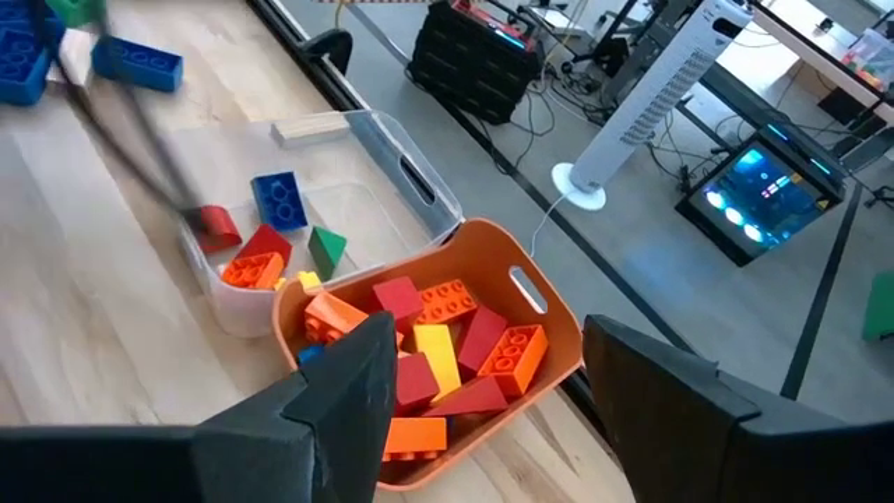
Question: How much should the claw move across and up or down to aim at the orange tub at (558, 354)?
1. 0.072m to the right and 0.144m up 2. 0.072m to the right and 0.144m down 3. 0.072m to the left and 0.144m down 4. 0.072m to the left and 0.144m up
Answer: 2

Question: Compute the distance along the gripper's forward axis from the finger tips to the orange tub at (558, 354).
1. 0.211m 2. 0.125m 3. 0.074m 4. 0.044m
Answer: 1

